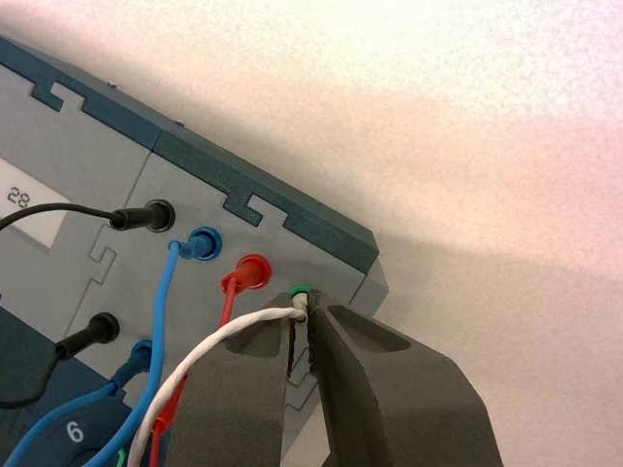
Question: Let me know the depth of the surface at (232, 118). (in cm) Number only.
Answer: 25

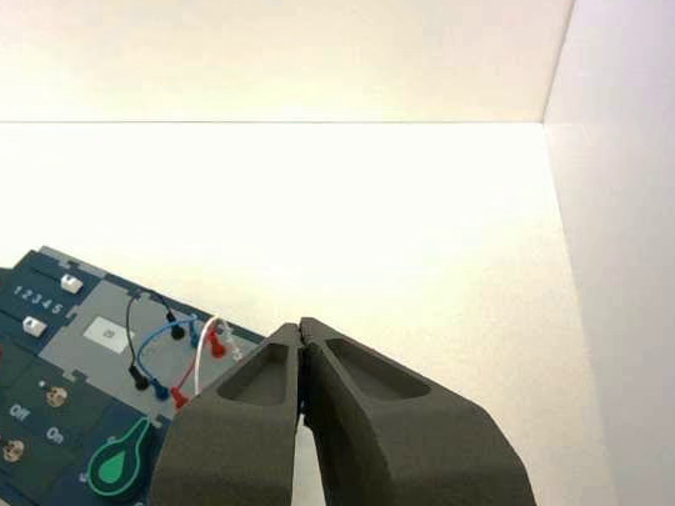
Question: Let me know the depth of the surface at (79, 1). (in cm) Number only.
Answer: 69

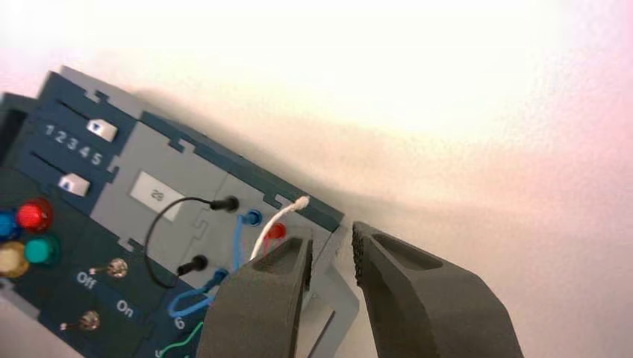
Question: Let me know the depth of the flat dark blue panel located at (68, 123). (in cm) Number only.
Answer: 29

